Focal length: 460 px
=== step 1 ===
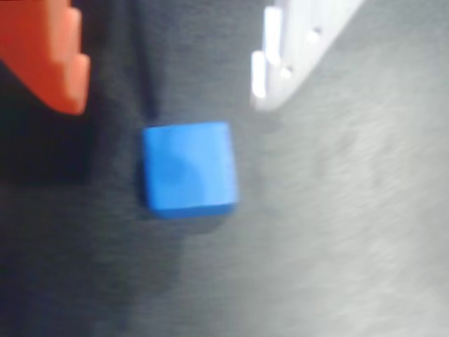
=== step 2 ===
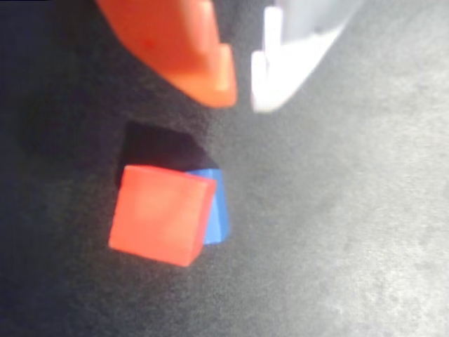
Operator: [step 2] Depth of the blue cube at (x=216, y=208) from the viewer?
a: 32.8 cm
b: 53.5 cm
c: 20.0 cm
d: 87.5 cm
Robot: c
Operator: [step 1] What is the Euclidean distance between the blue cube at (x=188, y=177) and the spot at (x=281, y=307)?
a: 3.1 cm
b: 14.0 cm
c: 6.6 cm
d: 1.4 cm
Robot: c
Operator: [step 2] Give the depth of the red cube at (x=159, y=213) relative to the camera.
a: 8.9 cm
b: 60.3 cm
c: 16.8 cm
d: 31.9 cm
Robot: c
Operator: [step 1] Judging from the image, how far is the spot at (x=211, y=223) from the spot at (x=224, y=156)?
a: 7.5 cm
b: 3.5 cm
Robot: b
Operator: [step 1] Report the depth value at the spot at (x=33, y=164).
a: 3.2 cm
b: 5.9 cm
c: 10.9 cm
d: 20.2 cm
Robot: d
